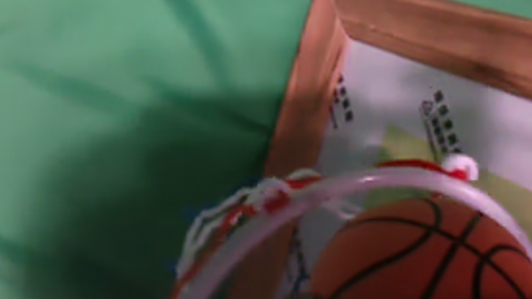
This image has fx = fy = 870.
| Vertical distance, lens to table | 440 millimetres |
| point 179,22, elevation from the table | 0 millimetres |
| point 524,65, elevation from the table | 137 millimetres |
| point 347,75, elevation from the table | 30 millimetres |
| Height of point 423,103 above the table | 85 millimetres |
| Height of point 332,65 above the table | 23 millimetres |
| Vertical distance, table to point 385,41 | 55 millimetres |
